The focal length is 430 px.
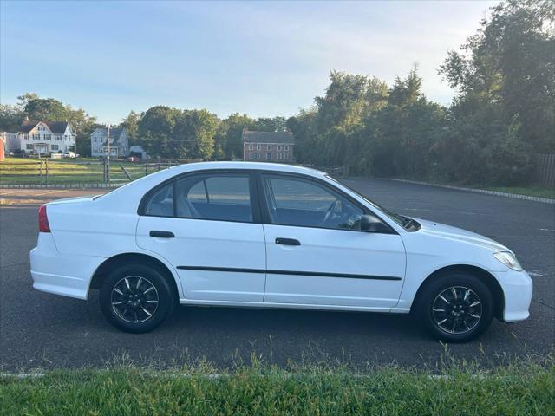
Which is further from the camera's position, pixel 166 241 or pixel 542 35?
pixel 542 35

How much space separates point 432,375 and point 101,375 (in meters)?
2.49

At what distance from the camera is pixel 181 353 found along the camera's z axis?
13.0 ft

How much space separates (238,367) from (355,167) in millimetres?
44157

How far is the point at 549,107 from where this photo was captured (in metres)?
26.1

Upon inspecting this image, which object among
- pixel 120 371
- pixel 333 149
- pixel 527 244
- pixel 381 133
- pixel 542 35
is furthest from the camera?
pixel 333 149

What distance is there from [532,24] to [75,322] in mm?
32043

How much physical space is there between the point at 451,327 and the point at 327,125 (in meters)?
72.8

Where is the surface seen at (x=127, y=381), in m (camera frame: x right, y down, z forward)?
(-1.04, 1.21, 3.01)

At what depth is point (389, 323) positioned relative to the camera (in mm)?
4836

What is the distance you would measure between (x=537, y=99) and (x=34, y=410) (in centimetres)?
3122

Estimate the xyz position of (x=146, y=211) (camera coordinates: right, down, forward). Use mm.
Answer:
(-1330, 31, 4379)

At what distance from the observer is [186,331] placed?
4.47 meters

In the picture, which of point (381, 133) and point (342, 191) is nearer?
point (342, 191)

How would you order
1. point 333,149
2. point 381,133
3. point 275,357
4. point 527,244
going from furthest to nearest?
1. point 333,149
2. point 381,133
3. point 527,244
4. point 275,357

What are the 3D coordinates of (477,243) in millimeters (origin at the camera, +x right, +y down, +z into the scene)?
(2050, 360, 4438)

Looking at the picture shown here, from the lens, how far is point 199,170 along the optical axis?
15.0 ft

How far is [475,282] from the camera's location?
425 centimetres

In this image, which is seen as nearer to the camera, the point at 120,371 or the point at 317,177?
the point at 120,371

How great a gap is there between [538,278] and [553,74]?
82.4 feet

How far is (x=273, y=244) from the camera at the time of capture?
13.8 ft

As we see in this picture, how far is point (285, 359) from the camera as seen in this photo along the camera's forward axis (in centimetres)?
389

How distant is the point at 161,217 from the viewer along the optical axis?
4.36 meters
